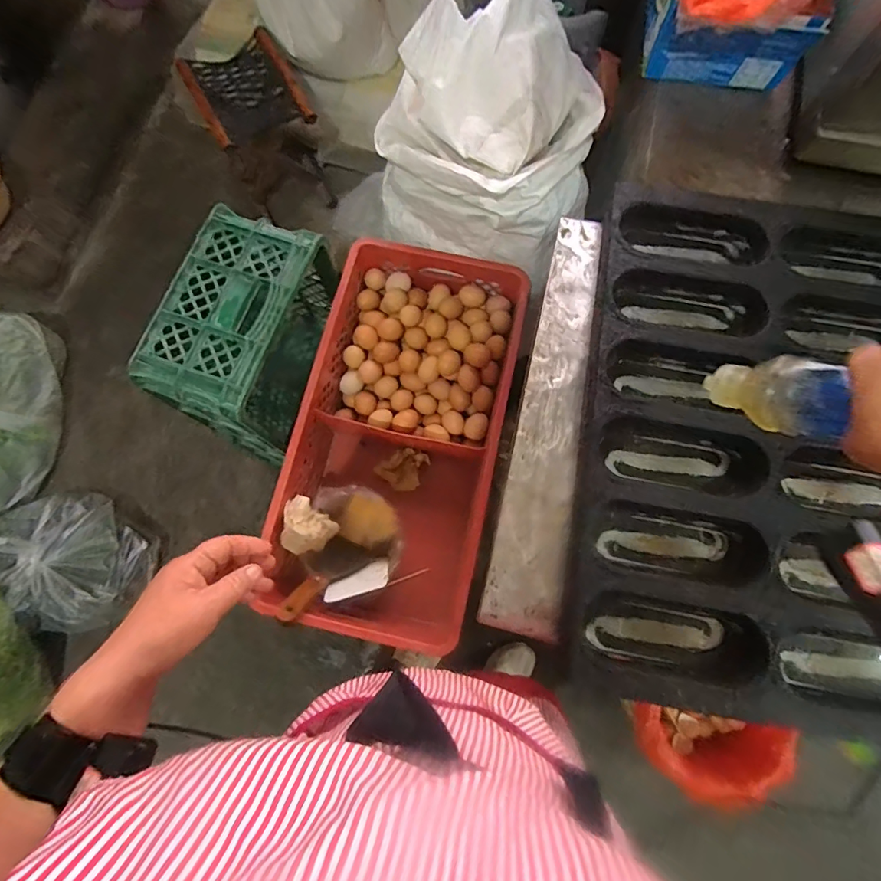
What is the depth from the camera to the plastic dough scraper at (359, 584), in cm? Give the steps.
Edges: (322, 597), (389, 571)
Physical size across the view ≈ 11.4 cm
Size in the image = √((389 − 322)² + (597 − 571)²) = 72 px
Focal length ≈ 480 px
Depth = focal length × physical size ÷ size in the image = 480 × 11.4 ÷ 72 = 76.0 cm
